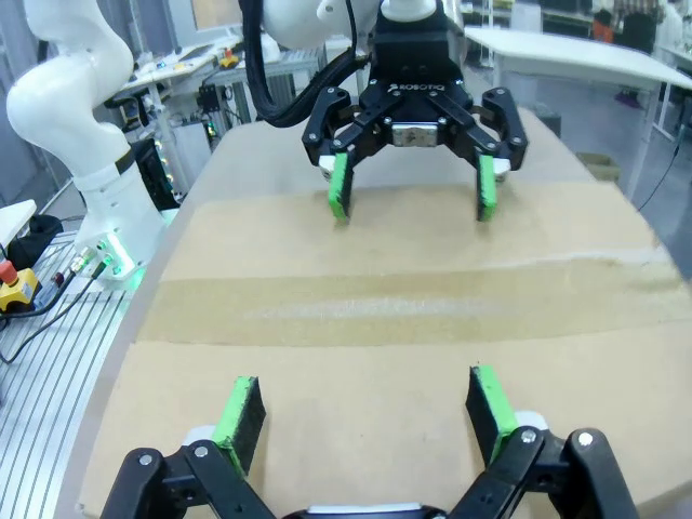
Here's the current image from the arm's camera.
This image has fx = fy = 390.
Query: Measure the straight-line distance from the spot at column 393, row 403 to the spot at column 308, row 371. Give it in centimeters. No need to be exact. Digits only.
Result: 4
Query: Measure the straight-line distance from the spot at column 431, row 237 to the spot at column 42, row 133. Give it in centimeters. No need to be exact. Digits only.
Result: 53
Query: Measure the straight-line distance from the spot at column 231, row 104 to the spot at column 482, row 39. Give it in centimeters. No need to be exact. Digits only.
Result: 141
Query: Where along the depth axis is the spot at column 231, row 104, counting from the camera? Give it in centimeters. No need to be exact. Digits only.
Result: 204
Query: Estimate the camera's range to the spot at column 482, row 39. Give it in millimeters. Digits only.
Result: 1312
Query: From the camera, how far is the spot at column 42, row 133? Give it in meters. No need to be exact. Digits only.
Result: 0.40
